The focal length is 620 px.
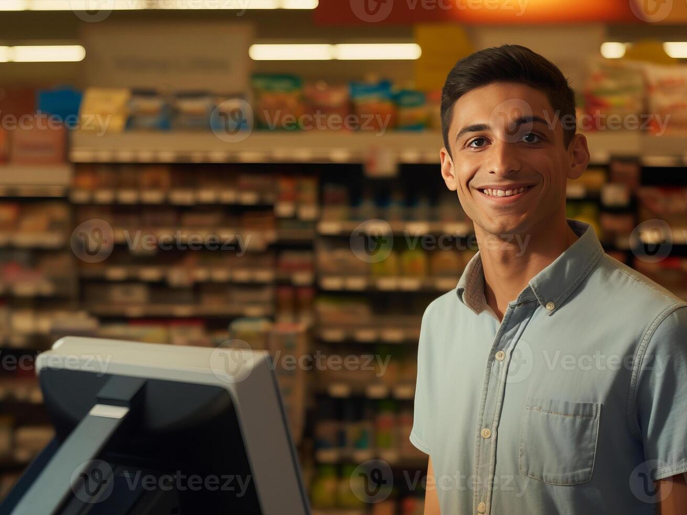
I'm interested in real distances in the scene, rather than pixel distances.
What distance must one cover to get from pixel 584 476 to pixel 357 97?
3.09 meters

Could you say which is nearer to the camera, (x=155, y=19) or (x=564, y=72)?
(x=564, y=72)

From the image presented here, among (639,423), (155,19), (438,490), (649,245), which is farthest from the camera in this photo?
(155,19)

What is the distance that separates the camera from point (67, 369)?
937 mm

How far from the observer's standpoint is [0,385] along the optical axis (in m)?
3.94

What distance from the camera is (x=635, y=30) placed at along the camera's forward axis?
22.0 ft

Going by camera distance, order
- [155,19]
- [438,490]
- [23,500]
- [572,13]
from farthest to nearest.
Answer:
[155,19] > [572,13] > [438,490] > [23,500]

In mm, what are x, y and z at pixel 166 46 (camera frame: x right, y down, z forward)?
(-1306, -1555, 4531)

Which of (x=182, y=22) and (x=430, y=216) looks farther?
(x=182, y=22)

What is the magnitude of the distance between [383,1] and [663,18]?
6.40 ft

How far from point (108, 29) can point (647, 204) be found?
3914mm

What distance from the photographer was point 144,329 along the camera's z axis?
12.4 ft

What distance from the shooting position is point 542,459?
3.63ft

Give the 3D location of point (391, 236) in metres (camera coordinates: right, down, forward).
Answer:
(0.29, -0.13, 3.74)

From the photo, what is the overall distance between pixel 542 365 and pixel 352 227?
260cm

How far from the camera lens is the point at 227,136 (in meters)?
3.74

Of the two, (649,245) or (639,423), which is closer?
(639,423)

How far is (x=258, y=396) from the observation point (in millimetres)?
830

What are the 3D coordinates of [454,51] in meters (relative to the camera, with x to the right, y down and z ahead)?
(0.70, -1.30, 3.88)

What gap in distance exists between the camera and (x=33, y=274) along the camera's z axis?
3938 mm

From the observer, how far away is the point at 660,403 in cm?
99

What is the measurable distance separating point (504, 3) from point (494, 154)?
3.60 meters

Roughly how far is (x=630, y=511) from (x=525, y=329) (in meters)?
0.36
